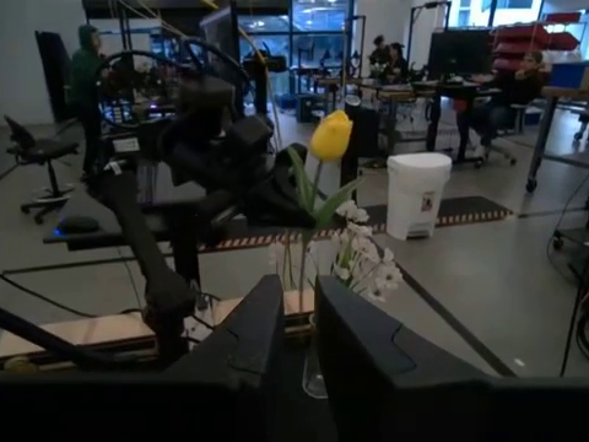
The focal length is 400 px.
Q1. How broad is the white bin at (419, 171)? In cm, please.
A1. 37

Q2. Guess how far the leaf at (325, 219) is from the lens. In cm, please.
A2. 46

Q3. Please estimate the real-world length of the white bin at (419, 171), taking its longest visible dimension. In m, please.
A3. 0.63

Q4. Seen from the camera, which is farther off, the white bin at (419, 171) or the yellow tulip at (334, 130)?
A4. white bin

